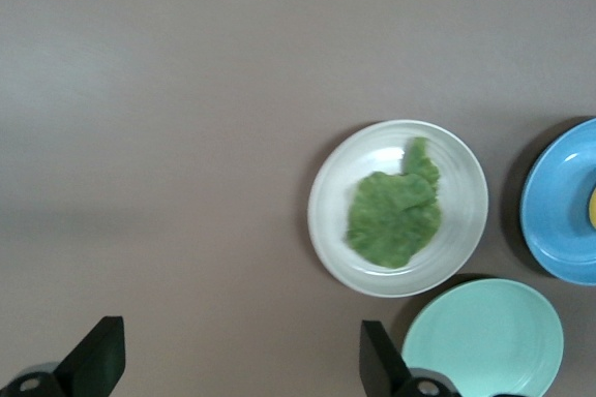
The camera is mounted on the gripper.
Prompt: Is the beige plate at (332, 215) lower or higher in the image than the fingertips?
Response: Higher

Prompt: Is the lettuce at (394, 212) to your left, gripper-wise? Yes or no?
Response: No

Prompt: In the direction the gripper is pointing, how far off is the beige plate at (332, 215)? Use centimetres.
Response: 27.1 centimetres

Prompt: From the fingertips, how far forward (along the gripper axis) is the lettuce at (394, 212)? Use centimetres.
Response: 27.3 centimetres

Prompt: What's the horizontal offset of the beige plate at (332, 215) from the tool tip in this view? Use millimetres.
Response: 79 millimetres to the right

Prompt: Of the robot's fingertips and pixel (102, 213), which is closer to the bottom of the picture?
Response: The robot's fingertips

